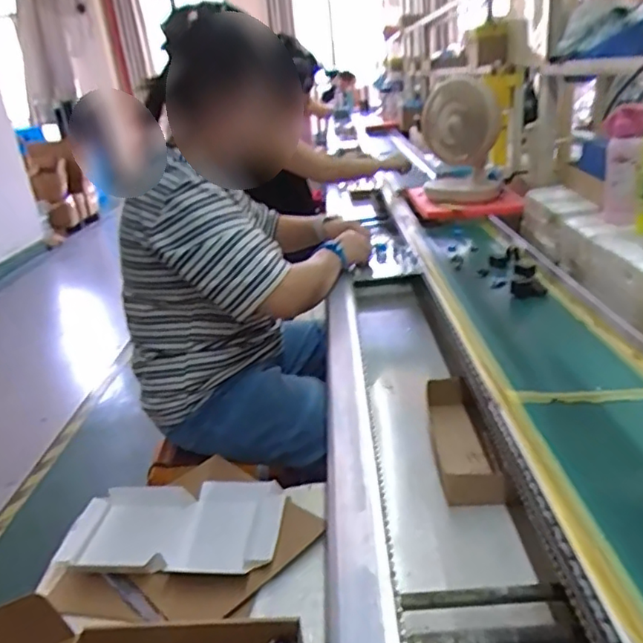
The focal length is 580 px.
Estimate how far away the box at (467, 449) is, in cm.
76.2
